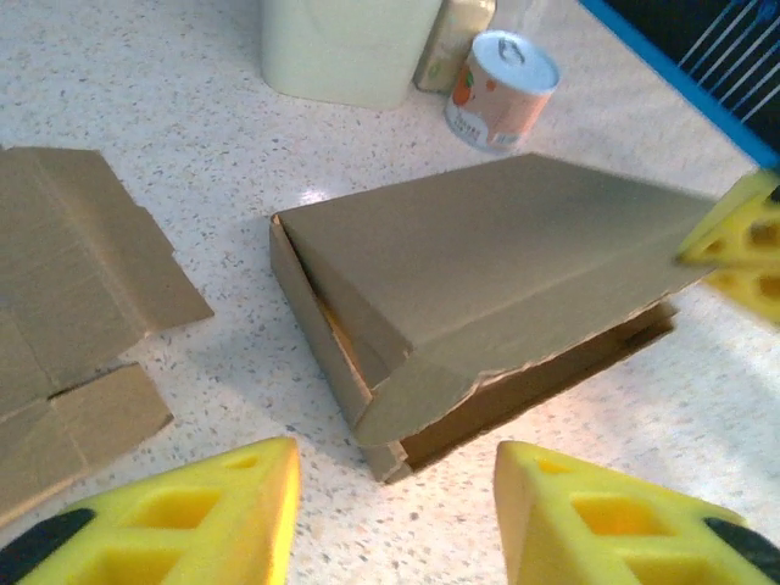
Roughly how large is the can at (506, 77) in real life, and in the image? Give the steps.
Physical size ≈ 9.7 cm
Opposite edges: (467, 143), (528, 42)
Size in pixels = √((528 - 467)² + (143 - 42)²) = 118 px
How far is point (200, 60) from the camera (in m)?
0.364
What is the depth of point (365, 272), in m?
0.199
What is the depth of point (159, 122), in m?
0.320
